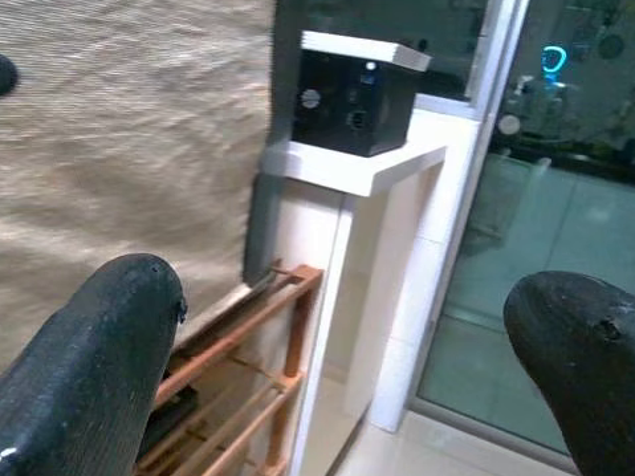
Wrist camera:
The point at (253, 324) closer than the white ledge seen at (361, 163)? Yep
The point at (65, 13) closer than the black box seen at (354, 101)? Yep
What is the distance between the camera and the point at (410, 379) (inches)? About 47.6 in
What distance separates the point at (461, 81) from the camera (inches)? About 41.3 in
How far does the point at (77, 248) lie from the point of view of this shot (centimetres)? About 33.7 cm
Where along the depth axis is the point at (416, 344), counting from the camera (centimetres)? About 117.3 cm
